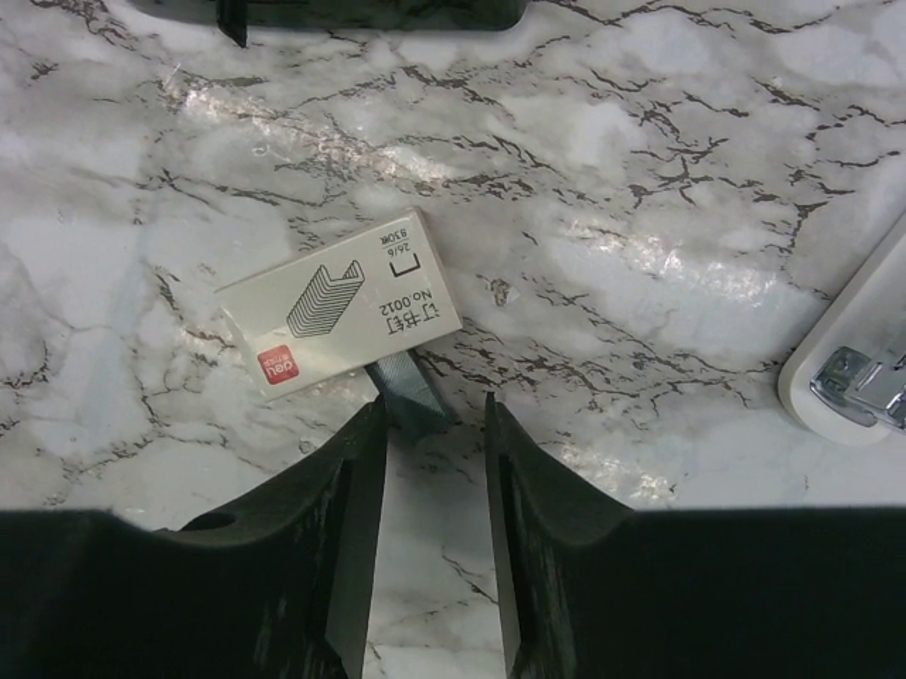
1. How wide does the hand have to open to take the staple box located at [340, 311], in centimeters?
Approximately 3.0 centimeters.
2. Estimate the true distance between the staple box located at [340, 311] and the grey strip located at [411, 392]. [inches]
Approximately 1.2 inches.
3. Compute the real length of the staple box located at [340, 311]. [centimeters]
Approximately 5.4 centimeters.
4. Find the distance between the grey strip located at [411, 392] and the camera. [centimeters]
Approximately 15.0 centimeters.
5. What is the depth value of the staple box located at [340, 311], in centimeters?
Approximately 13.5 centimeters.
